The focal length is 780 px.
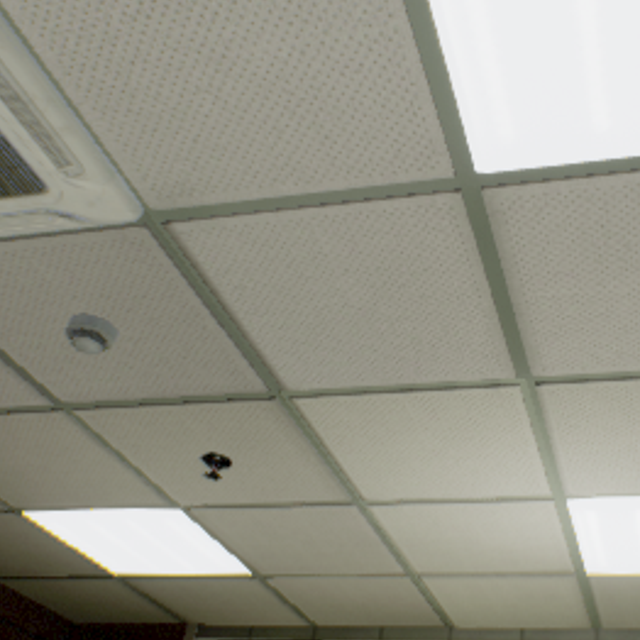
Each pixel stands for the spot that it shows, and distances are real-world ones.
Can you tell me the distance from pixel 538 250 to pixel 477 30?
0.75 metres

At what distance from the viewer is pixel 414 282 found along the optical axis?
2.51 m

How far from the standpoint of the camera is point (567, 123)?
189cm

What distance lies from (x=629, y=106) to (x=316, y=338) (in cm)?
143

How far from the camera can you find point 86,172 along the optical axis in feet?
7.73

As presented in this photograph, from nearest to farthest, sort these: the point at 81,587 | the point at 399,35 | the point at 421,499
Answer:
the point at 399,35, the point at 421,499, the point at 81,587

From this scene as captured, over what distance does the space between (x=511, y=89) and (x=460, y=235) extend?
544mm

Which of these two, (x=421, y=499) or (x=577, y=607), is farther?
(x=577, y=607)

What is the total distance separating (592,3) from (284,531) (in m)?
3.40

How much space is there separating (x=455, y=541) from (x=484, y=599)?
93cm

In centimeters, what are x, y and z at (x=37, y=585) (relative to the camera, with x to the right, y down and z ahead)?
(-184, 180, 584)

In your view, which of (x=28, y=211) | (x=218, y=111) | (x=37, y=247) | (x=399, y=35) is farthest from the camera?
(x=37, y=247)

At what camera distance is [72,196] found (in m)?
2.43

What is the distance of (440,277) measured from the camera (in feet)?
8.08

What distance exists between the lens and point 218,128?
217cm

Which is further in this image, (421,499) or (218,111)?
(421,499)

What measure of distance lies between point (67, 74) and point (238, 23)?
0.51 m

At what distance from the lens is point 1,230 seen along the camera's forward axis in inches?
104

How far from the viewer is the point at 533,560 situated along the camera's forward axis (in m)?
4.19

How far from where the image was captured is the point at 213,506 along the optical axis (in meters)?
4.29

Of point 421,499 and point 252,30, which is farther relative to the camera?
point 421,499

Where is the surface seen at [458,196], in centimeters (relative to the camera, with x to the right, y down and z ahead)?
(40, -35, 217)

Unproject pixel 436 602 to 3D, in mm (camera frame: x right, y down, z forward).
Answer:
(781, 1819, 5011)
